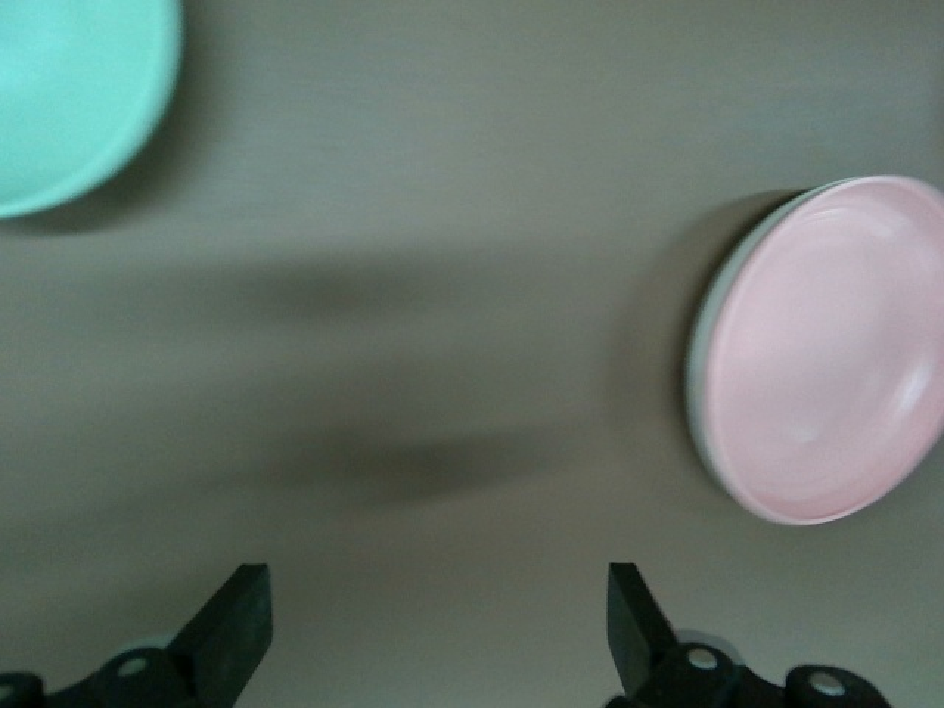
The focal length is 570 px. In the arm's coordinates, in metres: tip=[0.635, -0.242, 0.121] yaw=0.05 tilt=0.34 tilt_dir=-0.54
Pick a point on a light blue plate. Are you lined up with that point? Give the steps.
Light blue plate: at (90, 67)
Spot straight below the gripper: (381, 419)
Gap right in the image ≈ -0.096 m
Gap up in the image ≈ 0.153 m
Image right, in the arm's axes = (cos(yaw), sin(yaw)) = (cos(0.05), sin(0.05)) = (0.999, 0.050)
Image up, in the arm's axes = (-sin(yaw), cos(yaw)) = (-0.050, 0.999)
Move = gap right × image right + gap up × image up = -0.096 × (0.999, 0.050) + 0.153 × (-0.050, 0.999) = (-0.104, 0.148) m
Goal = tip + move = (0.635, -0.242) + (-0.104, 0.148) = (0.531, -0.094) m
Distance to move = √((-0.104)² + 0.148²) = 0.181 m
Lined up (within 0.02 m)? 0.181 ≥ 0.02, so no
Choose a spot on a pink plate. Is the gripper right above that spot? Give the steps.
Pink plate: at (817, 357)
Spot straight below the gripper: (381, 419)
Gap right in the image ≈ 0.264 m
Gap up in the image ≈ 0.009 m
Image right, in the arm's axes = (cos(yaw), sin(yaw)) = (cos(0.05), sin(0.05)) = (0.999, 0.050)
Image up, in the arm's axes = (-sin(yaw), cos(yaw)) = (-0.050, 0.999)
Move = gap right × image right + gap up × image up = 0.264 × (0.999, 0.050) + 0.009 × (-0.050, 0.999) = (0.263, 0.022) m
Goal = tip + move = (0.635, -0.242) + (0.263, 0.022) = (0.898, -0.220) m
Distance to move = √(0.263² + 0.022²) = 0.264 m
Lined up (within 0.02 m)? 0.264 ≥ 0.02, so no
